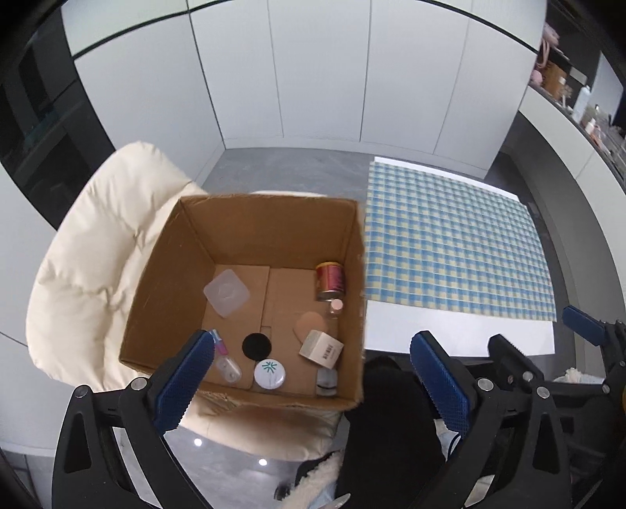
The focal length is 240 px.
**What's nearer the camera in this picture, the spot at (333,420) or the spot at (392,163)?**
The spot at (333,420) is nearer.

**How far is the spot at (147,221) from where the picture was taken in cm?**
Roughly 41.7 cm.

**I need to know which of the spot at (365,140) and the spot at (284,256) is farther from the camera.**
Probably the spot at (365,140).

**What depth does the camera see the spot at (334,196) at in cm?**
It's 117.3 cm away.

